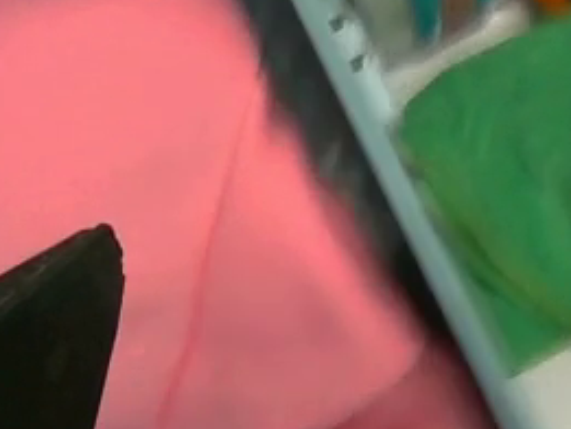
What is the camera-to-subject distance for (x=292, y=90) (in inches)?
15.01

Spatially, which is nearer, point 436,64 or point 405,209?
point 405,209

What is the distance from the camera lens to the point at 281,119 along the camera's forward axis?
0.319m

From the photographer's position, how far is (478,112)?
14.63 inches

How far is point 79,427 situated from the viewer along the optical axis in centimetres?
13.5

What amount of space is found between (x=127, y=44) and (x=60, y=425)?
230 millimetres

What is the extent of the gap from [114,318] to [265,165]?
0.540 ft

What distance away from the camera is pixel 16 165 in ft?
1.133

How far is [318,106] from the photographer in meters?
0.378

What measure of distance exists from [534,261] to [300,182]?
0.399 feet

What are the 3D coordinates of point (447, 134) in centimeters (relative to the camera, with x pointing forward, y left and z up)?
(37.1, -7.1, 3.5)

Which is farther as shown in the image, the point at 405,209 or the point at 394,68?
the point at 394,68

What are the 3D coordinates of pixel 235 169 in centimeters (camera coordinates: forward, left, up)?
(31.2, 1.7, 1.7)

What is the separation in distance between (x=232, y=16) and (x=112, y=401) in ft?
0.511

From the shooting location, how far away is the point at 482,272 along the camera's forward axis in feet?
1.217

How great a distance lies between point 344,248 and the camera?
311 millimetres

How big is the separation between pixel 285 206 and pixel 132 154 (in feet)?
0.211

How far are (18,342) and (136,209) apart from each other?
21.7 centimetres

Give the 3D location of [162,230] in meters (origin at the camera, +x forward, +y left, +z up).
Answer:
(0.325, 0.044, -0.005)

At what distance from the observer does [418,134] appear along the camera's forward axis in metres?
0.369
